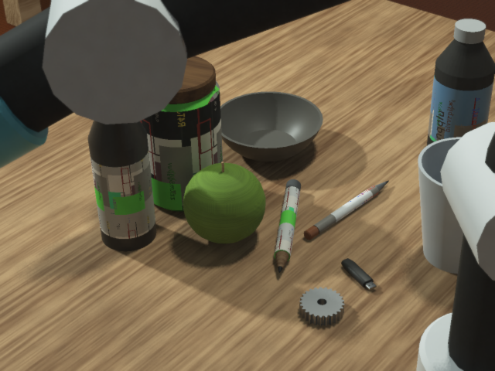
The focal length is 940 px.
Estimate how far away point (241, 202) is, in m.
0.838
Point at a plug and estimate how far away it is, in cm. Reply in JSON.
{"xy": [358, 273], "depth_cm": 82.9}
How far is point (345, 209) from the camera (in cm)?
90.5
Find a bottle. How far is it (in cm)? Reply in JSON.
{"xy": [123, 185], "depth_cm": 83.0}
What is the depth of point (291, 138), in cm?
102.1
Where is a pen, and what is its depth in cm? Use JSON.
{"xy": [343, 211], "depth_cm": 90.3}
